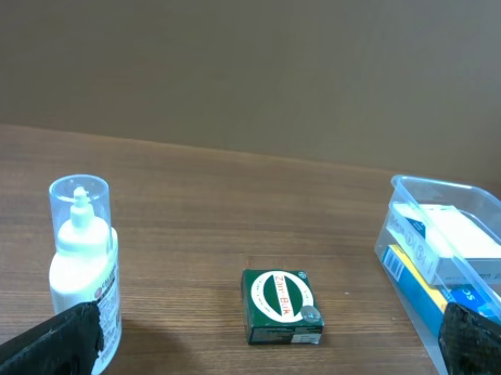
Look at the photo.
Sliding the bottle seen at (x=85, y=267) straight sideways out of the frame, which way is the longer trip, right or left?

Right.

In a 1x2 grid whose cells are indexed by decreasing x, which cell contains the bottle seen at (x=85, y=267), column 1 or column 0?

Column 1.

